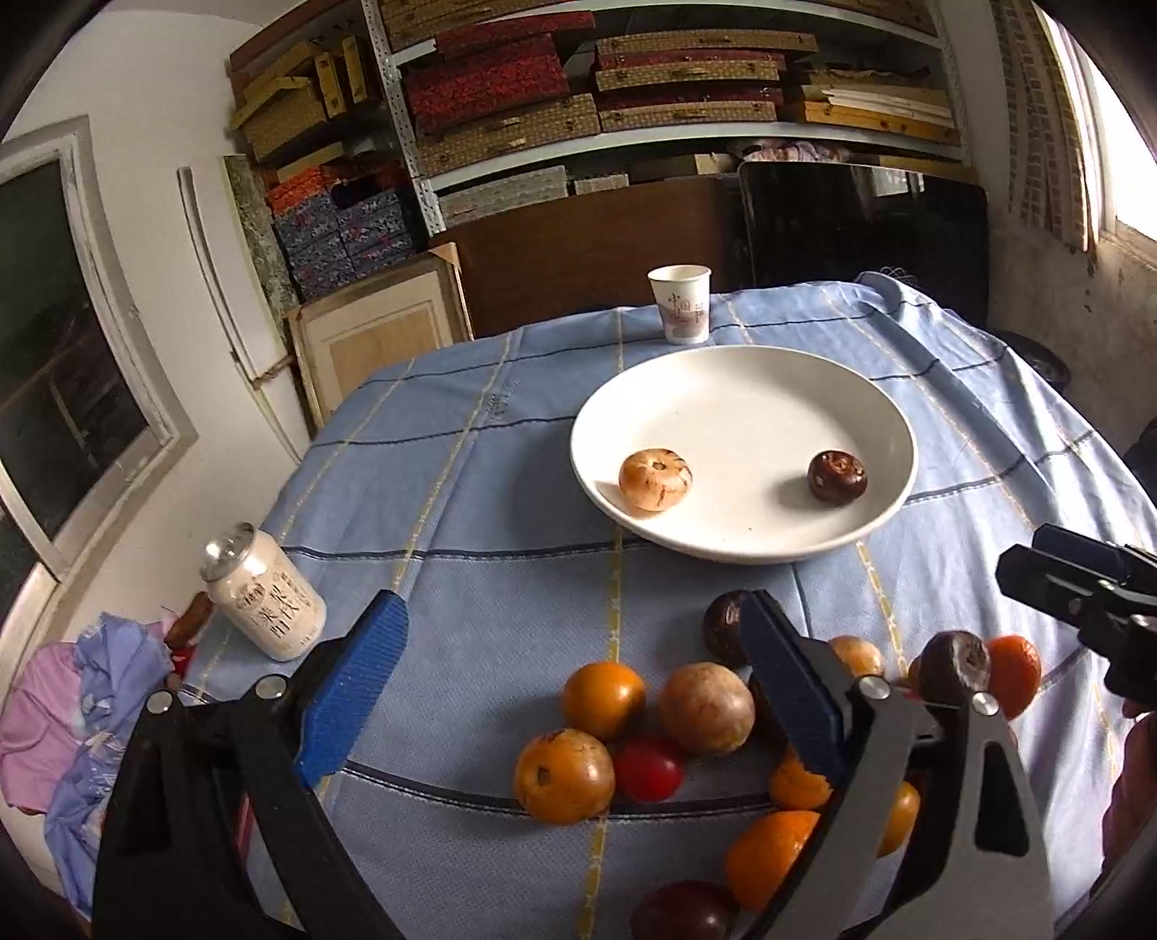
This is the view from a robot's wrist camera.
Q: As the image shows it, is the tan fruit seen at (655, 479) left or right of the dark brown fruit seen at (837, 476)?
A: left
Q: Relative to the paper cup, is the dark brown fruit seen at (837, 476) farther from or closer to the camera?
A: closer
Q: Should the white drink can go left or right if it is to be horizontally centred in this photo?
A: right
